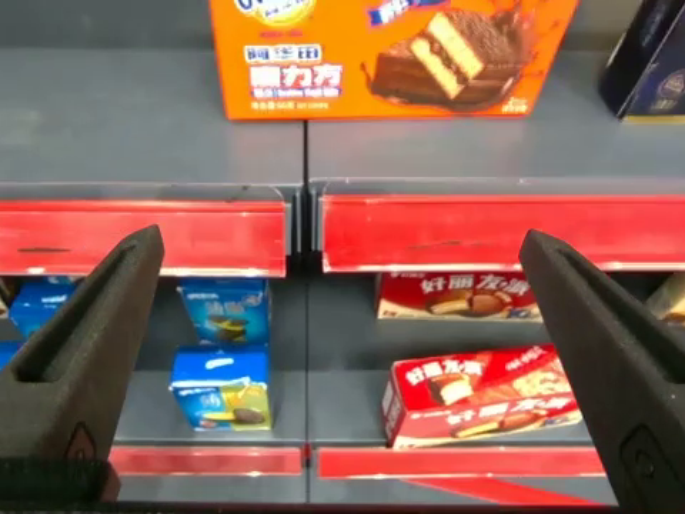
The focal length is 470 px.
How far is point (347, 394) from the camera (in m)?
0.597
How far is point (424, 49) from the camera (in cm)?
24.4
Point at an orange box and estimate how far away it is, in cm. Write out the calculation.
Pixel: (321, 57)
Opposite edges: (219, 59), (551, 59)
Span in pixels = 551 - 219 = 332 px
Physical span ≈ 17.7 cm
Depth = focal length * physical span / span in pixels = 470 * 17.7 / 332 = 25.1 cm
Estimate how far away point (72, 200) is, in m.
0.241
